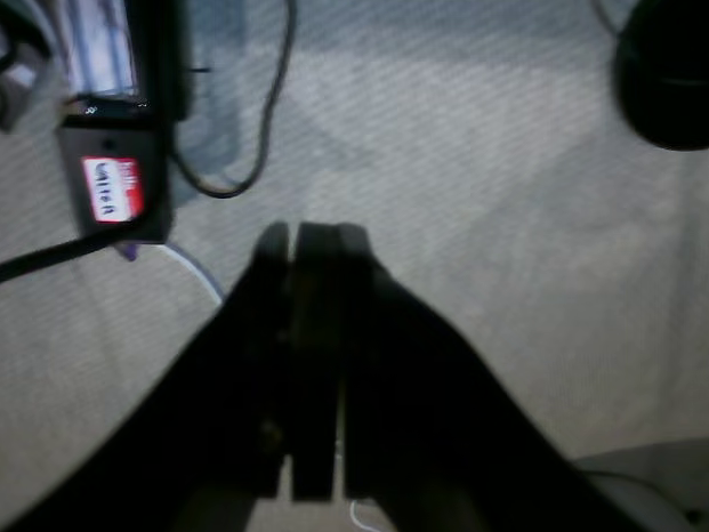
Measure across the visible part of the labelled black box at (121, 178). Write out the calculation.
Physical size ~ 9.5 cm
Endpoints: (69, 185), (167, 172)
Size in the image = sqrt((167 - 69)**2 + (185 - 172)**2) = 99 px
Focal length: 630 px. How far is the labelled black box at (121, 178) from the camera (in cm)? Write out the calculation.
Depth = focal length * physical size / size in the image = 630 * 9.5 / 99 = 60.5 cm
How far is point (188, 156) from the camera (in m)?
0.63
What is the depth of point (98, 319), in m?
0.78
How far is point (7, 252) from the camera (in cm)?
70.6
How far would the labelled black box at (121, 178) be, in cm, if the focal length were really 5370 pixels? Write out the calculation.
Depth = focal length * physical size / size in the image = 5370 * 9.5 / 99 = 515.3 cm
